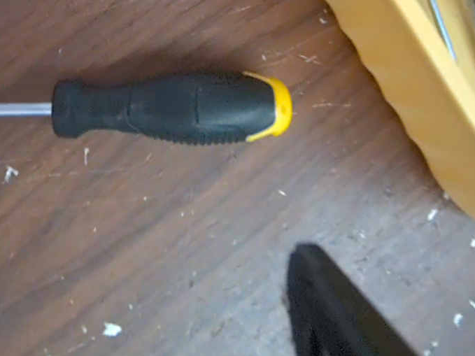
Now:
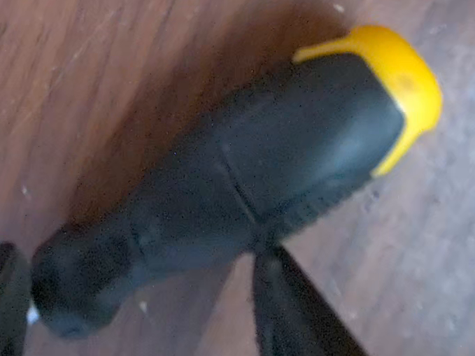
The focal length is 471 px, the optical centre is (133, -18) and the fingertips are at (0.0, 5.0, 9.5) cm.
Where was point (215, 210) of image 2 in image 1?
[179, 112]
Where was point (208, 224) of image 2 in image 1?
[172, 116]
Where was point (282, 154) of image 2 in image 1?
[221, 105]
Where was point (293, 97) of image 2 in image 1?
[238, 86]
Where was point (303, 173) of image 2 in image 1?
[225, 117]
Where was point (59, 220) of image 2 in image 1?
[68, 77]
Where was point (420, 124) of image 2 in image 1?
[277, 128]
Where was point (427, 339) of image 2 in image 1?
[220, 242]
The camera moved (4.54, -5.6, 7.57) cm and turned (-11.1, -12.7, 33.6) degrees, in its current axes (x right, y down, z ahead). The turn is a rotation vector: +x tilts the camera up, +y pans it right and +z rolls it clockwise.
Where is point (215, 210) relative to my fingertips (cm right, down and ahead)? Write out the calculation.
Same point in image 1: (179, 112)
Lens distortion: small
With the camera's turn undone = (179, 112) rotated by (11.1, 12.7, -33.6) degrees = (322, -52)
Parallax in y = -52 - 210 = -262 px
Pixels from centre = -52 - (-18) = -34 px
Depth = (focal length × move down - pixels from centre × move ahead) / parallax = (471 × (-5.6) - (-34) × 7.57) / (-262) = (-2637.6 - (-257.38)) / (-262) = -2380.22 / (-262) = 9.1 cm
Right of the camera ≈ 1.6 cm
Down from the camera ≈ 4.1 cm
From the fingertips = (right, down, depth) - fingertips = (1.6, 4.1, 9.1) - (0.0, 5.0, 9.5) = (1.6, -0.9, -0.4) cm
Is that point where the fingertips would close? maybe
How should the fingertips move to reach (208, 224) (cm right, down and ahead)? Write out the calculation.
Same point in image 1: (172, 116)
Lens distortion: small
With the camera's turn undone = (172, 116) rotated by (11.1, 12.7, -33.6) degrees = (317, -44)
Parallax in y = -44 - 224 = -268 px
Pixels from centre = -44 - (-18) = -26 px
Depth = (focal length × move down - pixels from centre × move ahead) / parallax = (471 × (-5.6) - (-26) × 7.57) / (-268) = (-2637.6 - (-196.82)) / (-268) = -2440.78 / (-268) = 9.1 cm
Right of the camera ≈ 1.4 cm
Down from the camera ≈ 4.3 cm
From the fingertips = (right, down, depth) - fingertips = (1.4, 4.3, 9.1) - (0.0, 5.0, 9.5) = (1.4, -0.7, -0.4) cm
Is that point where the fingertips would close? yes
